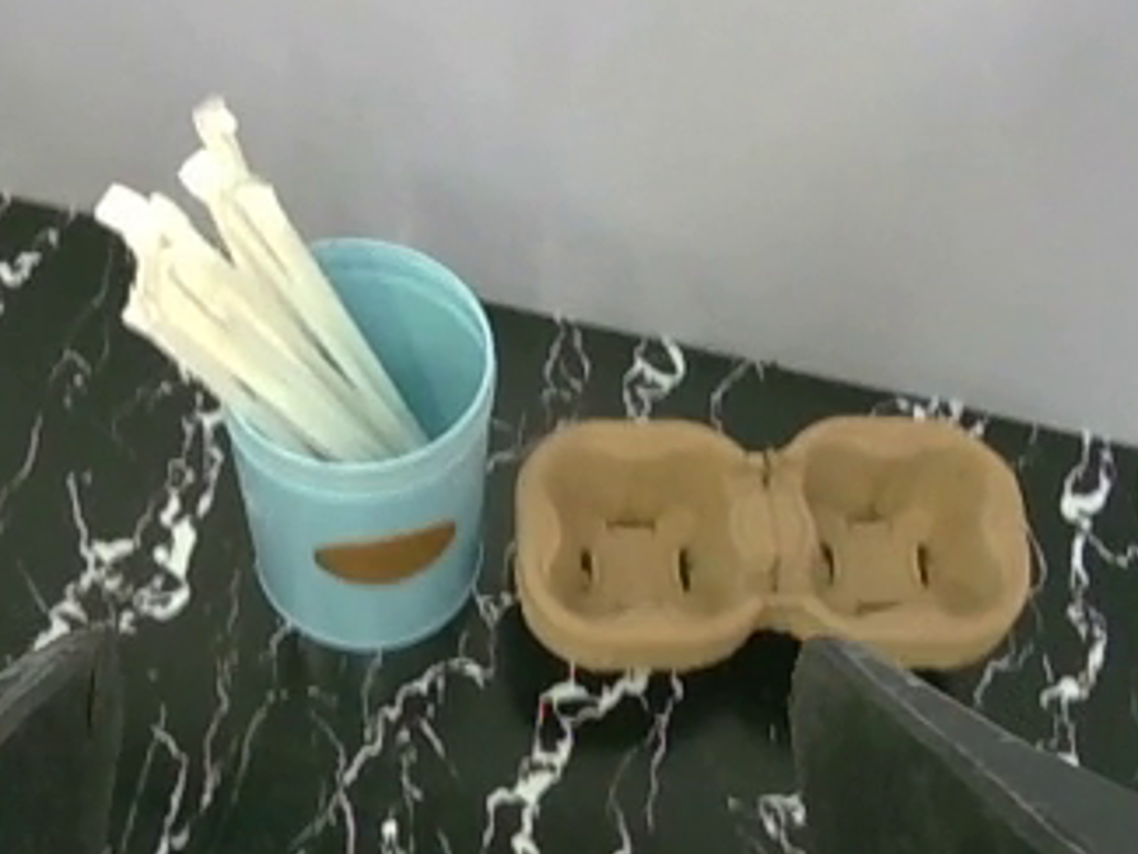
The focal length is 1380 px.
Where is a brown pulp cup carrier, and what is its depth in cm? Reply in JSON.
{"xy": [670, 540], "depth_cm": 62.1}
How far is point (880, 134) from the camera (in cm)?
56.1
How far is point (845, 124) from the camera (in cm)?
56.2
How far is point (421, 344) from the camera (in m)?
0.567
